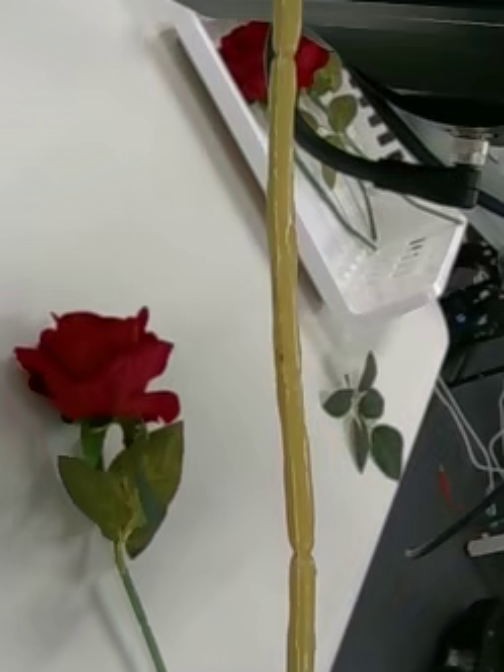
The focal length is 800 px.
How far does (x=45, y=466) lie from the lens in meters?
0.447

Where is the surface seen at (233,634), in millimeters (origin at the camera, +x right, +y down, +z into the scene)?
(-12, 200, 529)

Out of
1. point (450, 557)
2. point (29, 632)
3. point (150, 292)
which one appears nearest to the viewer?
point (29, 632)

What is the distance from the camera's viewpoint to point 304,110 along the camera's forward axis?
84.5 cm

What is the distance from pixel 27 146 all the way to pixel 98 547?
0.845 feet

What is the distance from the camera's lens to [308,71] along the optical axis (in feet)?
2.491

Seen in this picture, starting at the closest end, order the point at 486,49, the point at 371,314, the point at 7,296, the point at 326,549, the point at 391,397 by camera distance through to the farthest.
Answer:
1. the point at 486,49
2. the point at 7,296
3. the point at 326,549
4. the point at 371,314
5. the point at 391,397

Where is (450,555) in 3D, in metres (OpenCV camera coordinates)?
(0.684, 0.758, 2.691)

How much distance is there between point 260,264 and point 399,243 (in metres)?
0.251

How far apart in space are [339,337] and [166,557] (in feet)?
1.192

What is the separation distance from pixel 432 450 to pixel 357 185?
207.6 centimetres

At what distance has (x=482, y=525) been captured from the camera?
2953 mm

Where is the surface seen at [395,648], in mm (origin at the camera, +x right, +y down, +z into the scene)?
(405, 883, 2204)

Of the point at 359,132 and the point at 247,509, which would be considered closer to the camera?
the point at 247,509

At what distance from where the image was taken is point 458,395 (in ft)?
10.585

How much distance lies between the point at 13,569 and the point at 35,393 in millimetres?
100

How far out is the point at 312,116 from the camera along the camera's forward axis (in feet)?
2.796

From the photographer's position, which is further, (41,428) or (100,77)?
(100,77)

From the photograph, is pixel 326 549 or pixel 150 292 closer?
pixel 150 292

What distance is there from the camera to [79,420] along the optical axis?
1.485ft

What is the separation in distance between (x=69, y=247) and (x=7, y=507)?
181mm

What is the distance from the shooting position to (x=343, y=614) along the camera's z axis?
0.648 m

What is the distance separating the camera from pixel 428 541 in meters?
2.577
